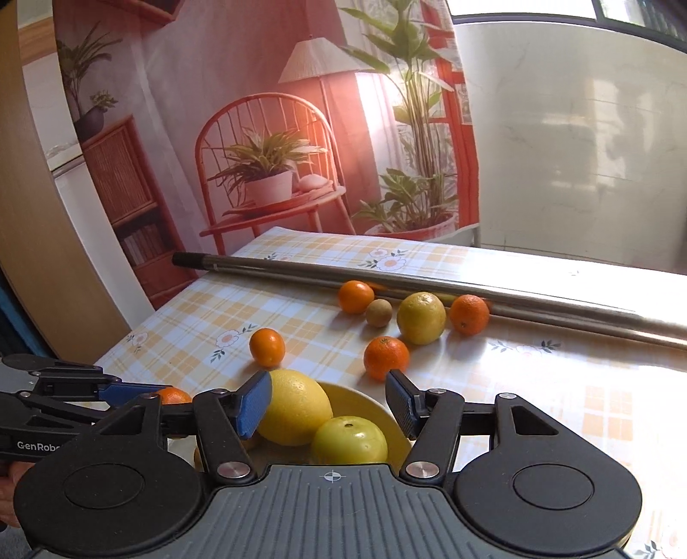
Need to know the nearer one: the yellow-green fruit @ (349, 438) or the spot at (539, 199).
yellow-green fruit @ (349, 438)
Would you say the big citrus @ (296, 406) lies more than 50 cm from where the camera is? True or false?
false
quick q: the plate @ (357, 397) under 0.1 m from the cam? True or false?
false
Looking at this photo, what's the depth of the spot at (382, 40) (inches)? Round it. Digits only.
28
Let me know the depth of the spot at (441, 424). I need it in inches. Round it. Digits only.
3
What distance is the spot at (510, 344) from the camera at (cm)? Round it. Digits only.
26
